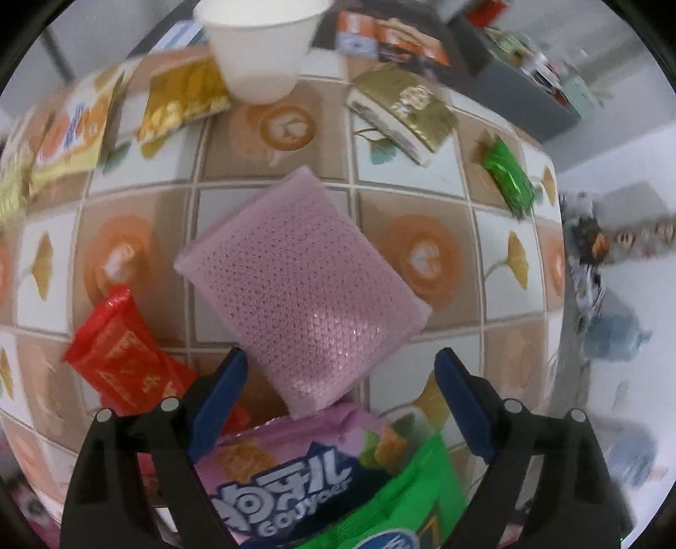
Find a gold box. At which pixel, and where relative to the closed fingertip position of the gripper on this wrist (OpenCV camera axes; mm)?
(402,110), offset (41, -148, 6)

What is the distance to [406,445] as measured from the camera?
0.478 feet

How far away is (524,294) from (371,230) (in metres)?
0.15

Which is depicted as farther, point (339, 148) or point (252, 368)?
point (339, 148)

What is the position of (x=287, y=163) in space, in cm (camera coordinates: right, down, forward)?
(-3.1, -7.4, 14.4)

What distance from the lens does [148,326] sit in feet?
0.38

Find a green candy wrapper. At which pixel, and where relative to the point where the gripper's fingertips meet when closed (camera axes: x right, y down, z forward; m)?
(509, 178), offset (0.145, -0.126, 0.041)

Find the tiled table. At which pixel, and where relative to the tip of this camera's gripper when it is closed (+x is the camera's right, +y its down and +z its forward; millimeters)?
(503, 270), offset (134, -46, 50)

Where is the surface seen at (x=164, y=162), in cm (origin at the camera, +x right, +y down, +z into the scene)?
(-10.8, -7.7, 12.3)

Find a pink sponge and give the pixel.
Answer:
[302,292]

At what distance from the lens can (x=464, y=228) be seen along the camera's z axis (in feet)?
0.57

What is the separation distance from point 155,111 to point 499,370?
0.32 metres

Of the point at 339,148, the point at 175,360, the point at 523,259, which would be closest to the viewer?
the point at 175,360

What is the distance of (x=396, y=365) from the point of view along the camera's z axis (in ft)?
0.50

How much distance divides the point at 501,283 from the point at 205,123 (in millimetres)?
247

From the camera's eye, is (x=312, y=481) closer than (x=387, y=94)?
Yes

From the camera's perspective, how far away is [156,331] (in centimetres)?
11.6

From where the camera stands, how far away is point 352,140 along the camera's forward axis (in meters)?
0.16

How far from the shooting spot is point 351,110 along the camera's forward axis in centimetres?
15.8

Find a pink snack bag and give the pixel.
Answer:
[292, 465]

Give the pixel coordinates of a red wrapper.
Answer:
[123,355]

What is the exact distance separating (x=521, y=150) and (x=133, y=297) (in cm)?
36.2

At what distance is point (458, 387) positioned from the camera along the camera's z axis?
0.08m
